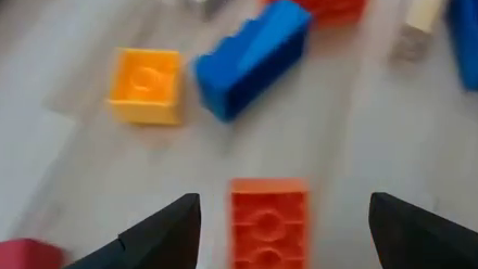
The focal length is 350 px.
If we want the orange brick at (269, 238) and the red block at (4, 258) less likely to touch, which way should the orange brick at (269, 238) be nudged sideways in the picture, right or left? right
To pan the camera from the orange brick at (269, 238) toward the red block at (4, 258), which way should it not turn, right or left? right
